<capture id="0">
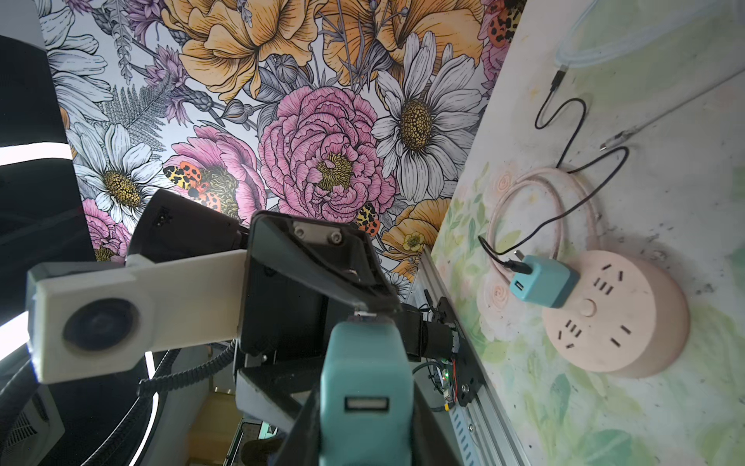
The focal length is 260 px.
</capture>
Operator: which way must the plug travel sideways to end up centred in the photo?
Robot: left
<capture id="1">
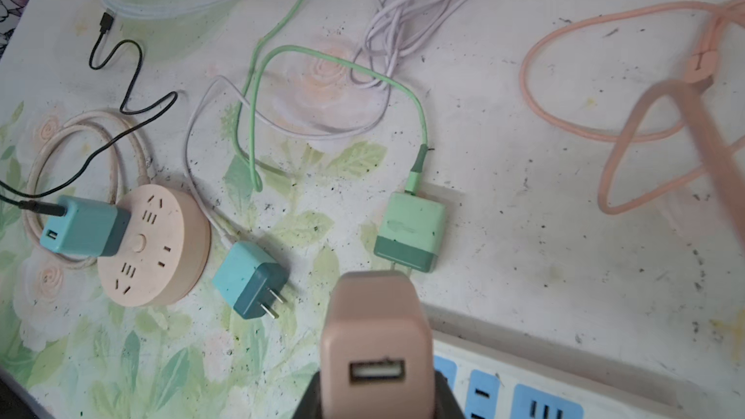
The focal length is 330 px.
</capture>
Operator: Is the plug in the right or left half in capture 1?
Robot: left
